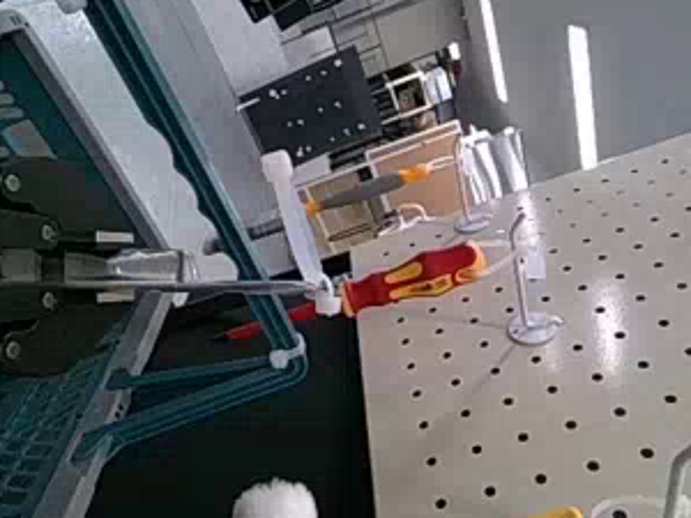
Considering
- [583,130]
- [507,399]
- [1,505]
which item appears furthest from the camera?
[583,130]

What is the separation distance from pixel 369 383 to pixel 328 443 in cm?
5.5

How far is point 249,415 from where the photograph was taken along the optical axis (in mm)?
414

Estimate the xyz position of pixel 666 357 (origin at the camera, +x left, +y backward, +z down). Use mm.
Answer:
(-202, -314, 63)

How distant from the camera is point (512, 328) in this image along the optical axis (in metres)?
0.377

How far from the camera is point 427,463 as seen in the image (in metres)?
0.309

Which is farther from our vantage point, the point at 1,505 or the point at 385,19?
the point at 385,19

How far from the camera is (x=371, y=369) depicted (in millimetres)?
396

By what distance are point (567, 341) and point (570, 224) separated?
0.152 meters

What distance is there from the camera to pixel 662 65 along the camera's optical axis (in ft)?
9.181

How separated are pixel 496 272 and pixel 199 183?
1.030 feet

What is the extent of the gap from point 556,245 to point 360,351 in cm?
19.7

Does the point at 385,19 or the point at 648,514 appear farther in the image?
the point at 385,19

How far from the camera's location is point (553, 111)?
4252 millimetres

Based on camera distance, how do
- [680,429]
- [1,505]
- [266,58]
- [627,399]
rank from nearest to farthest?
[1,505], [680,429], [627,399], [266,58]

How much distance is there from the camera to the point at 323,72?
13.726 feet

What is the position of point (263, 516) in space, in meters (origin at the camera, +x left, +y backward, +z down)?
(0.039, -0.231, 0.122)

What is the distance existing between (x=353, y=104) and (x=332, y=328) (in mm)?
4133

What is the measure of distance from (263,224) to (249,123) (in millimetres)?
4023

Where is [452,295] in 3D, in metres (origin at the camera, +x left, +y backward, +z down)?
(-0.093, -0.436, 0.032)

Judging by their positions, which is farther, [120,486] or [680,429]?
[120,486]

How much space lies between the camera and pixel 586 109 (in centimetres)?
373.7

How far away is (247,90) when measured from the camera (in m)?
4.654
